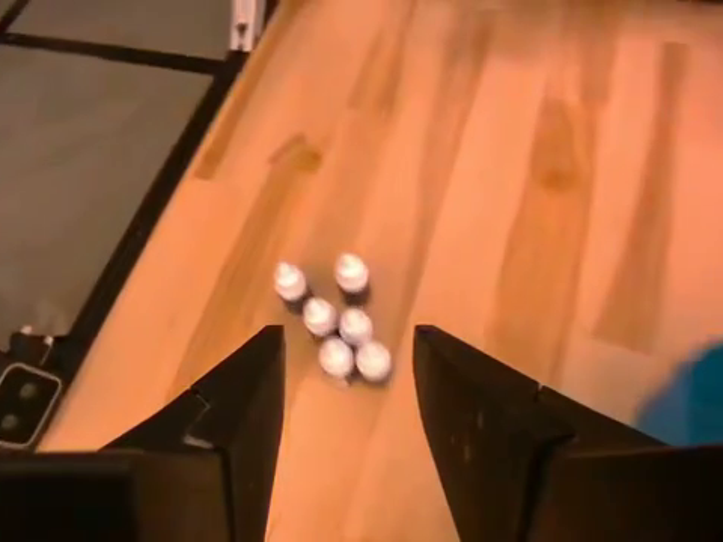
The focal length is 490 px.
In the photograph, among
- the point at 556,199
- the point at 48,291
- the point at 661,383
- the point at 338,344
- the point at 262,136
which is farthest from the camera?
the point at 48,291

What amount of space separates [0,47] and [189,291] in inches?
83.21

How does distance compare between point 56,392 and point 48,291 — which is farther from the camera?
point 48,291

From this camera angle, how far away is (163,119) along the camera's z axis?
1501mm

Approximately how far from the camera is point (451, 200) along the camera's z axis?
32.7 cm

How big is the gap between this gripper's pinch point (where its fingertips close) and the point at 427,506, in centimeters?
17.6

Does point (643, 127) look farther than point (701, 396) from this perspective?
Yes

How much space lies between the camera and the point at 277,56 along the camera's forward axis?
0.400 meters

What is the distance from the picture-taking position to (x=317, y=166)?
0.348m

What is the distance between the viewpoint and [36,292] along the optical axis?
1272mm

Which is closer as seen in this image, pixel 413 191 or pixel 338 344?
pixel 338 344

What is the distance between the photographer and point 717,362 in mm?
223

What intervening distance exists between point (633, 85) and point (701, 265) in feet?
0.458

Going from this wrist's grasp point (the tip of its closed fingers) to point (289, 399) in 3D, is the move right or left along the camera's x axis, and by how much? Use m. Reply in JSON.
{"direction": "left", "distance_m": 0.041}

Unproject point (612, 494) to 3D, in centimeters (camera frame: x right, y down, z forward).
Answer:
(2.5, 2.2, 5.1)

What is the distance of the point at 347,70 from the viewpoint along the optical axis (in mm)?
387

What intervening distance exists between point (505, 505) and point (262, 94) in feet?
1.217

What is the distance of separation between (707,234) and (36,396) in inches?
15.70

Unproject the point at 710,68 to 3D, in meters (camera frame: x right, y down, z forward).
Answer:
(0.236, -0.138, 0.356)

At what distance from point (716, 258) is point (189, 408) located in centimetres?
32.2

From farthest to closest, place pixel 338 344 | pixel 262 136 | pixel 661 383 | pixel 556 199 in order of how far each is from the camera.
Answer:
pixel 262 136
pixel 556 199
pixel 661 383
pixel 338 344

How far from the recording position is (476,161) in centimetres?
33.9

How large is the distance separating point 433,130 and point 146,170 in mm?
1285

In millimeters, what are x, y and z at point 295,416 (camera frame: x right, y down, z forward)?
(-37, 82, 274)

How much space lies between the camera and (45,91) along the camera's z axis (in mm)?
1613

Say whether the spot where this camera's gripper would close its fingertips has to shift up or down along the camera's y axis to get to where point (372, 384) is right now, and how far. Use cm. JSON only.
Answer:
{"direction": "down", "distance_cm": 4.6}

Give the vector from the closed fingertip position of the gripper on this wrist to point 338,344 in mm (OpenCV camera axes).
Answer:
(-12, 18, 139)
